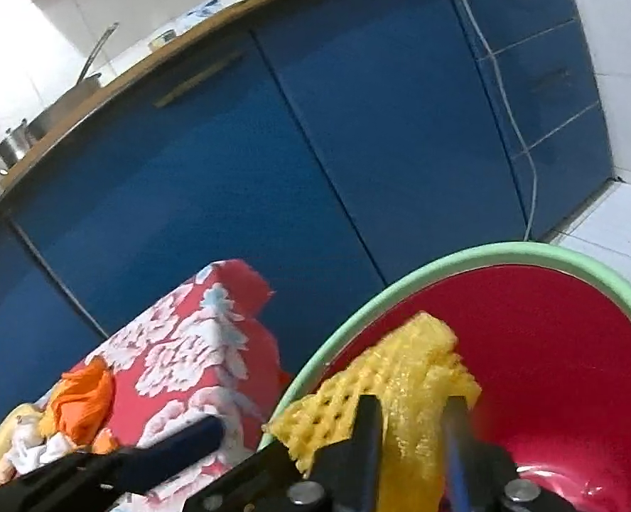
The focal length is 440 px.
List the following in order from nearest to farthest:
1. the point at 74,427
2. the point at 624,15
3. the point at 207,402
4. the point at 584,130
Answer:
1. the point at 207,402
2. the point at 74,427
3. the point at 624,15
4. the point at 584,130

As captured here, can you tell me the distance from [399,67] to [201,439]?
709 mm

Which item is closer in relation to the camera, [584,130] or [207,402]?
[207,402]

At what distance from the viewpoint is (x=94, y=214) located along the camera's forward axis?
61.4 centimetres

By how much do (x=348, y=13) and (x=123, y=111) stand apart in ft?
1.28

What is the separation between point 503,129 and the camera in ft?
2.76

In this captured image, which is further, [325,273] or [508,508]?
[325,273]

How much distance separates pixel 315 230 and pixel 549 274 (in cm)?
54.3

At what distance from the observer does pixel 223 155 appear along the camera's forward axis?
66.5 cm

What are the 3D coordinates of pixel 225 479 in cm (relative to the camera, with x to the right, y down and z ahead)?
(-3.3, 7.3, 13.1)

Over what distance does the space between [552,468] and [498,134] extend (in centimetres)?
70.9

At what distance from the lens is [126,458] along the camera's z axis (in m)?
0.15

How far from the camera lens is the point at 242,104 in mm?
651

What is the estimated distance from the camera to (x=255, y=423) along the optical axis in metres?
0.30

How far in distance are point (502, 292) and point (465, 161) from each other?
0.62 m

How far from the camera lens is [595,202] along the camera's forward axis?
103.5cm

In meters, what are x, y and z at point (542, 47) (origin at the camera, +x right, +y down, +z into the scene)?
(0.483, -0.494, 0.815)

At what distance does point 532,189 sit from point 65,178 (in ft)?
3.10

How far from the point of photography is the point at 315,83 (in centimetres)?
68.0

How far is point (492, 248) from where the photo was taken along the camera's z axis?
0.881ft

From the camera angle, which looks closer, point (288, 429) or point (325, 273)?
point (288, 429)

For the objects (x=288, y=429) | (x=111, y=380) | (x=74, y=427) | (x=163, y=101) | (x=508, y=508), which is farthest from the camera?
(x=163, y=101)

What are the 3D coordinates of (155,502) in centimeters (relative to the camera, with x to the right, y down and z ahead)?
(-11.2, 15.2, 23.8)
